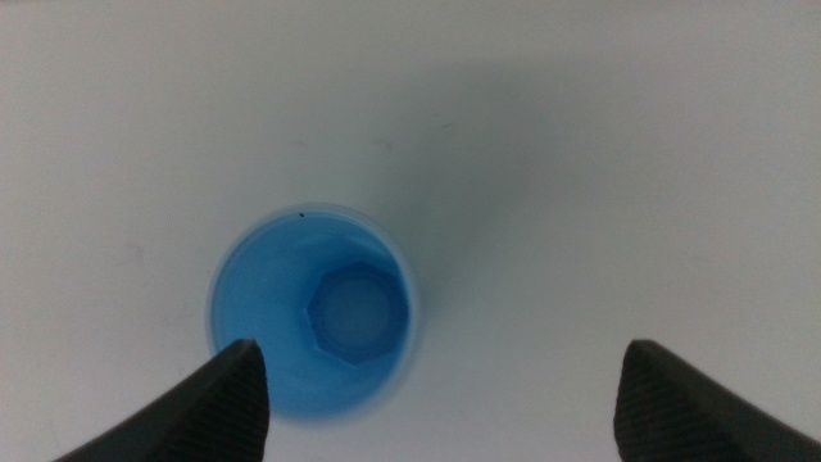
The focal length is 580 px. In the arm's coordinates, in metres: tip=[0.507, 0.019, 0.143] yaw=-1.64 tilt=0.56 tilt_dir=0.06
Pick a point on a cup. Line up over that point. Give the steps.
Cup: at (312, 313)
Going straight down, the gripper lands at: (448, 370)
Offset right in the image: about -0.062 m
Offset up in the image: about 0.026 m
Image right, in the arm's axes = (cos(yaw), sin(yaw)) = (cos(-1.64), sin(-1.64)) = (-0.069, -0.998)
Image up, in the arm's axes = (-sin(yaw), cos(yaw)) = (0.998, -0.069)
Move = offset right * image right + offset up * image up = -0.062 * (-0.069, -0.998) + 0.026 * (0.998, -0.069) = (0.030, 0.060) m
Goal = tip + move = (0.507, 0.019) + (0.030, 0.060) = (0.537, 0.079) m
Distance to move = sqrt(0.030^2 + 0.060^2) = 0.067 m
Lined up already (within 0.02 m)? 0.067 >= 0.02, so no
